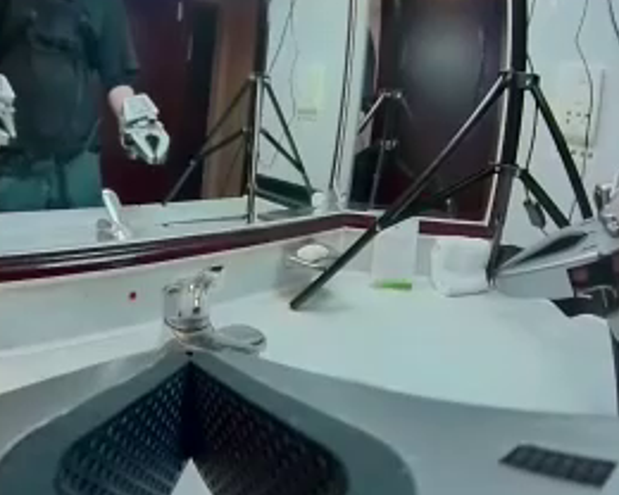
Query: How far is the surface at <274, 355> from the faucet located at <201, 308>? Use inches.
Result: 5.7
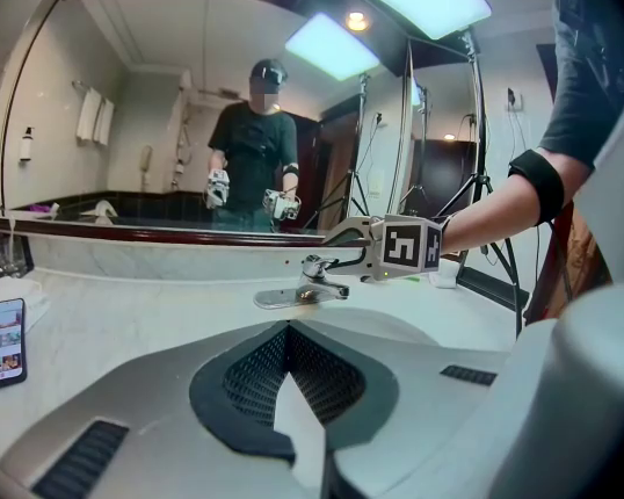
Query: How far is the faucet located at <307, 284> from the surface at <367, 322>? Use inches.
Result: 6.4
